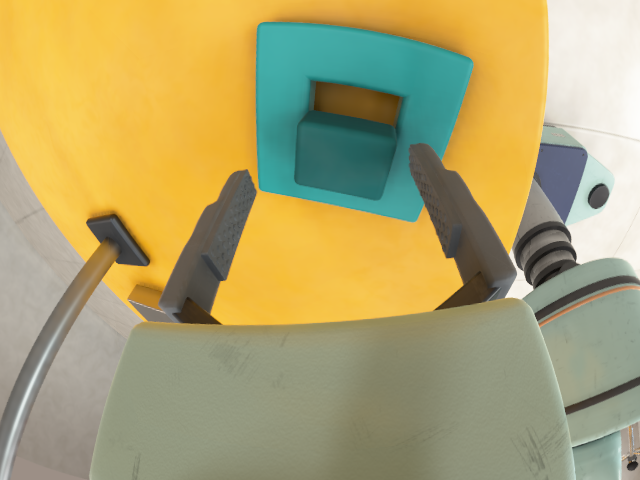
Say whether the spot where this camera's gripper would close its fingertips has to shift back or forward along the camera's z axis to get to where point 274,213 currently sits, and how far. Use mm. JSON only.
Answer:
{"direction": "forward", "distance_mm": 106}

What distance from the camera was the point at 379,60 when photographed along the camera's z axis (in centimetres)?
11.5

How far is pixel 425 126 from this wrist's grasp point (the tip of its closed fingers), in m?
0.063

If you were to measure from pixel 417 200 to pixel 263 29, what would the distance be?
14.3 centimetres

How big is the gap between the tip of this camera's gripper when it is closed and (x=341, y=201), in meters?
0.057

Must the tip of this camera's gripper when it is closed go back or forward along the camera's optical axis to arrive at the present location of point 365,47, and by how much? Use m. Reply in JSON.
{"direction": "back", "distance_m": 0.019}

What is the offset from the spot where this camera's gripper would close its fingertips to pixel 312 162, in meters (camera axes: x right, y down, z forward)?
(-0.008, -0.005, 0.009)

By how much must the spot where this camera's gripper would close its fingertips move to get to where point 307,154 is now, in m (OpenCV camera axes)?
(-0.011, -0.009, 0.006)

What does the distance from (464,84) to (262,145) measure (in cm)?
12.8

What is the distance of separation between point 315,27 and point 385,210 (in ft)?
0.412

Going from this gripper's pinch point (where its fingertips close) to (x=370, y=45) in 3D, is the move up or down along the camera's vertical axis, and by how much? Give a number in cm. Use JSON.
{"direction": "up", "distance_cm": 6.3}

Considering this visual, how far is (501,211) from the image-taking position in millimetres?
183

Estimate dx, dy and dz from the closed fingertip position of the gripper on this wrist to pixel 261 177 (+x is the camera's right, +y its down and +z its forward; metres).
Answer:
(-0.046, -0.008, 0.054)

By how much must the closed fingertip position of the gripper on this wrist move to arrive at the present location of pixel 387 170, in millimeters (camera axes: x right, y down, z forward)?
(31, 0, 4)

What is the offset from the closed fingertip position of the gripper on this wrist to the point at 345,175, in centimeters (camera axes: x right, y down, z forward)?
(0.9, 0.1, 1.0)

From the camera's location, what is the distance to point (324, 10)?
0.377ft

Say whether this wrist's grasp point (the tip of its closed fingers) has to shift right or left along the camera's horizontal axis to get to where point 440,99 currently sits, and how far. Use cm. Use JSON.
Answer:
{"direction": "right", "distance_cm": 6.1}

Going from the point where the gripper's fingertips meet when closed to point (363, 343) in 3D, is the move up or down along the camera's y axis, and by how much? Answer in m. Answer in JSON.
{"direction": "down", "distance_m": 0.052}

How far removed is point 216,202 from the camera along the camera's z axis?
111 millimetres

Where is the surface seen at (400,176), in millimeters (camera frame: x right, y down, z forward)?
(51, -40, 162)
